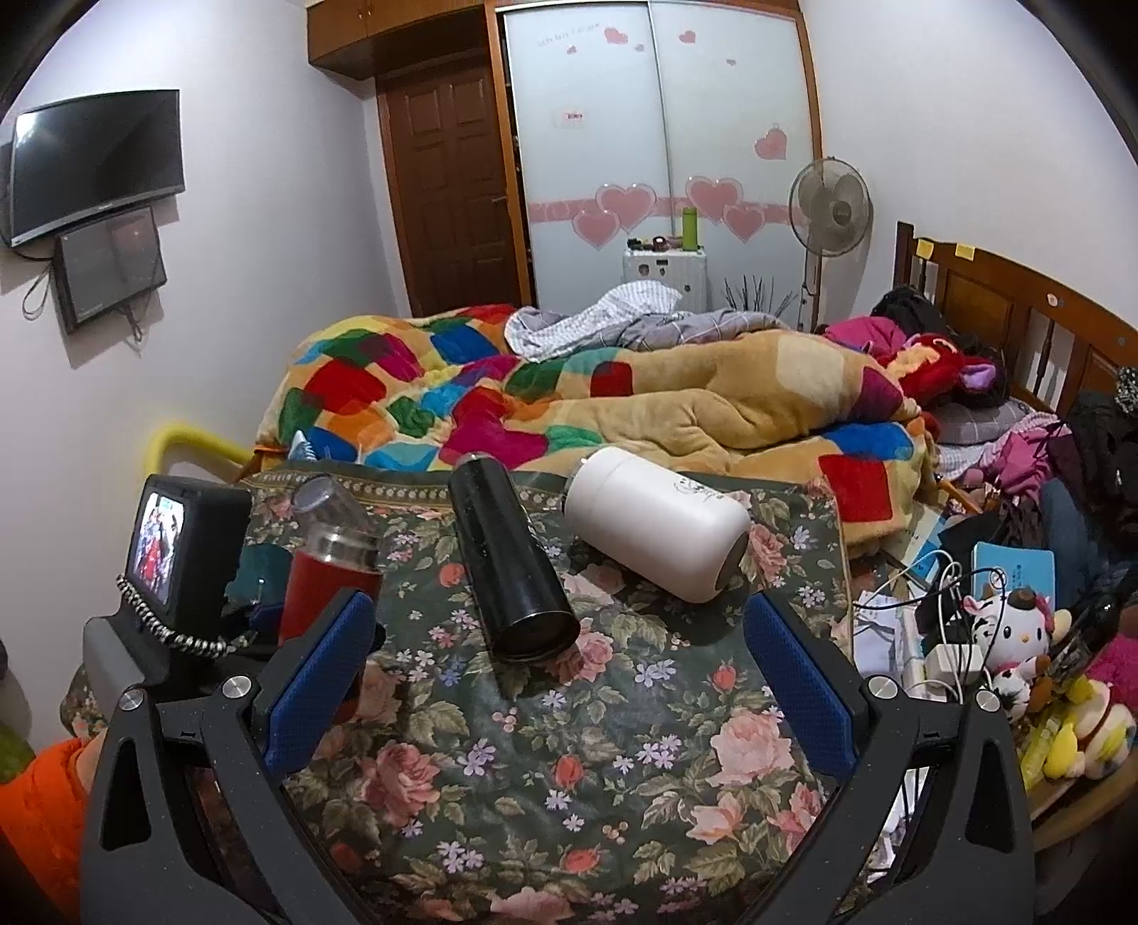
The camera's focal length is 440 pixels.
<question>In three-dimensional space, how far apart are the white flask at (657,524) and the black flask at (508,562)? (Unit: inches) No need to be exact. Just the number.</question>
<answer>4</answer>
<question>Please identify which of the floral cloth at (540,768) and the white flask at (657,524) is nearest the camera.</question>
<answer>floral cloth</answer>
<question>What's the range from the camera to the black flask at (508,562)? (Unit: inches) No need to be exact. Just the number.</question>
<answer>12</answer>
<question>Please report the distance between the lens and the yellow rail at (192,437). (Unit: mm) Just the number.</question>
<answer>1067</answer>
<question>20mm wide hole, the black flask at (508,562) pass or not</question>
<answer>No</answer>
